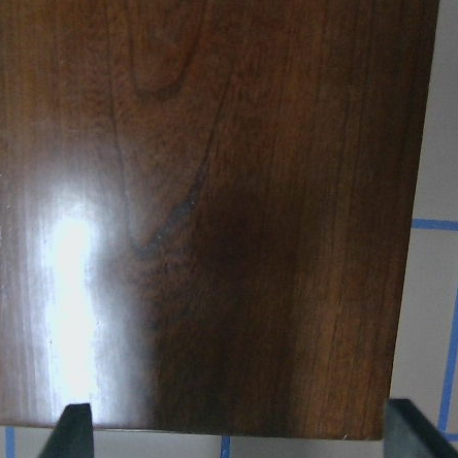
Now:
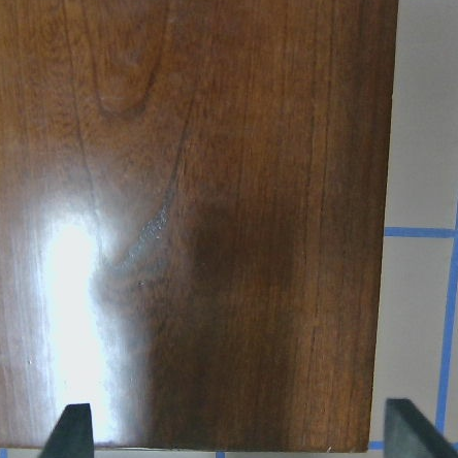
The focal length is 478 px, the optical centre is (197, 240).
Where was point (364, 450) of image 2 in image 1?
[379, 438]
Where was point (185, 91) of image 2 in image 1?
[220, 72]
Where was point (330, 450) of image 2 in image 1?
[346, 437]
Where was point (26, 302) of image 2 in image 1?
[51, 280]
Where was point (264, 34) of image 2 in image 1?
[303, 18]
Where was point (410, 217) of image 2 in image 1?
[425, 210]
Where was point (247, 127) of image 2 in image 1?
[281, 112]
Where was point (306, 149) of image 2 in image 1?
[340, 136]
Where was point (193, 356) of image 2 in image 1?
[216, 340]
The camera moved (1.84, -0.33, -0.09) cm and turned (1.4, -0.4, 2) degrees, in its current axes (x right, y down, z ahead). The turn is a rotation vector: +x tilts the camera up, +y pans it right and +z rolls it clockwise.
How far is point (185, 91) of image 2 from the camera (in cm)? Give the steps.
Same point in image 1: (220, 72)
Lens distortion: small
With the camera's turn undone = (220, 72) rotated by (-1.4, 0.4, -2) degrees = (218, 84)
Shift in x = 218 - 185 = 33 px
Pixels from centre = 218 - 197 = 21 px
Depth = (focal length * move right - pixels from centre * move ahead) / shift = (478 * 1.84 - 21 * (-0.09)) / 33 = (879.52 - (-1.89)) / 33 = 881.41 / 33 = 26.7 cm
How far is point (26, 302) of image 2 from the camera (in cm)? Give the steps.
Same point in image 1: (51, 280)
Lens distortion: small
With the camera's turn undone = (51, 280) rotated by (-1.4, 0.4, -2) degrees = (56, 297)
Shift in x = 56 - 26 = 30 px
Pixels from centre = 56 - 197 = -141 px
Depth = (focal length * move right - pixels from centre * move ahead) / shift = (478 * 1.84 - (-141) * (-0.09)) / 30 = (879.52 - 12.69) / 30 = 866.83 / 30 = 28.9 cm
